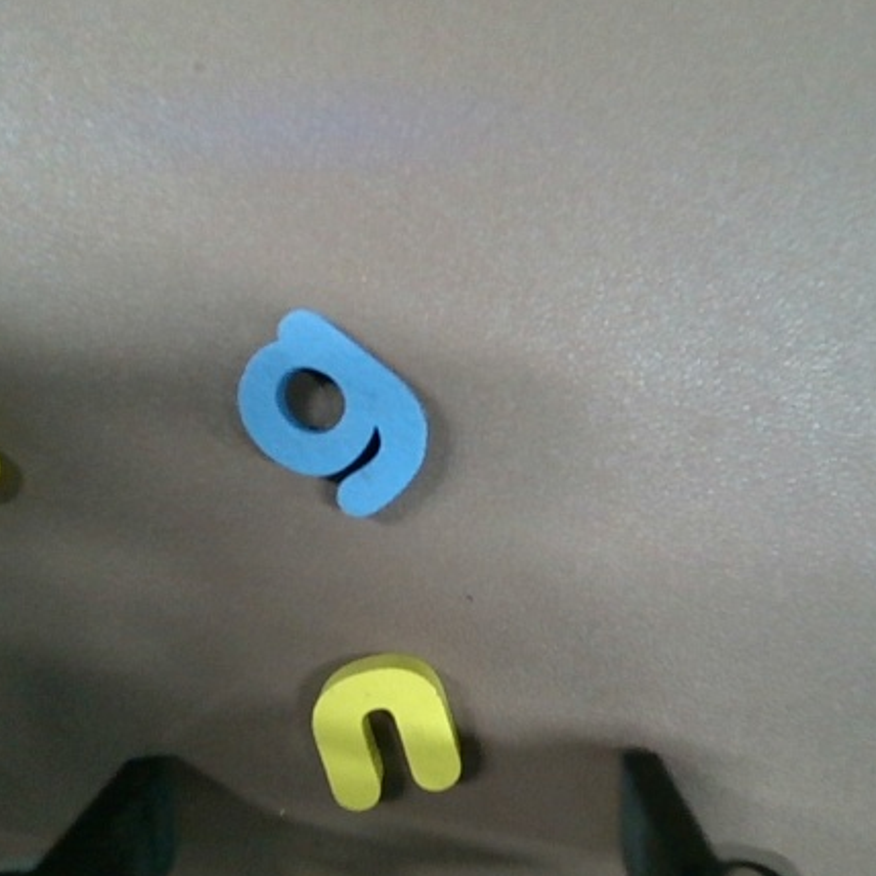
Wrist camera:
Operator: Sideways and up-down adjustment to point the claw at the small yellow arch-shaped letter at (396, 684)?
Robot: right by 0.2 cm; up by 2.8 cm
